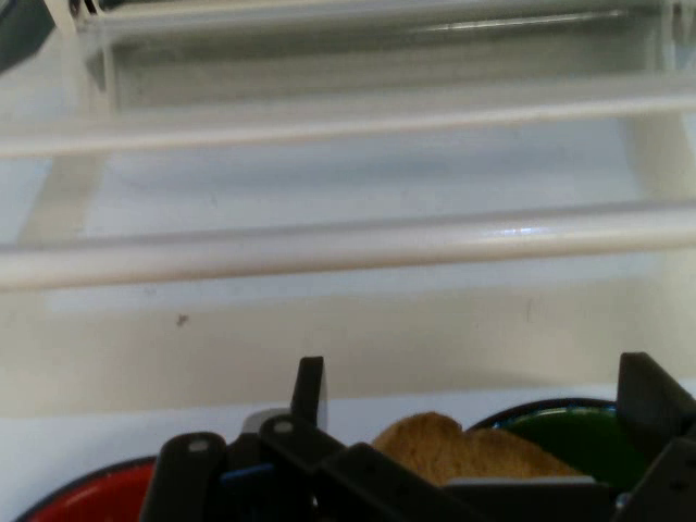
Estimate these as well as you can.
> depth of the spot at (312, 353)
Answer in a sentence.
The distance between the lens and the spot at (312, 353) is 34.5 centimeters.
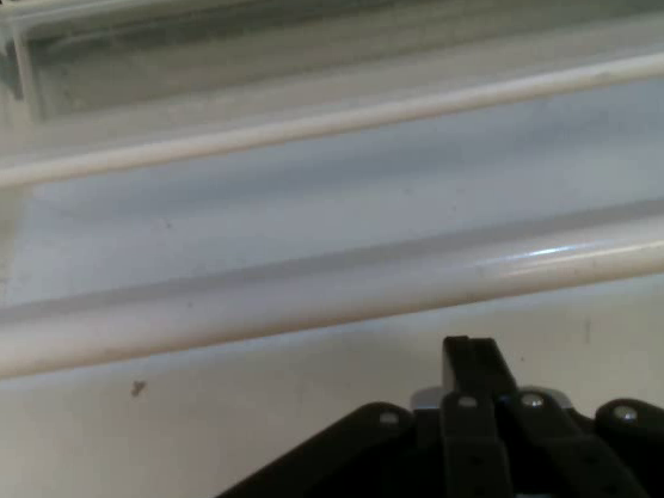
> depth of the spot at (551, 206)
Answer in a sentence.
The distance between the lens and the spot at (551, 206) is 33.6 centimeters.
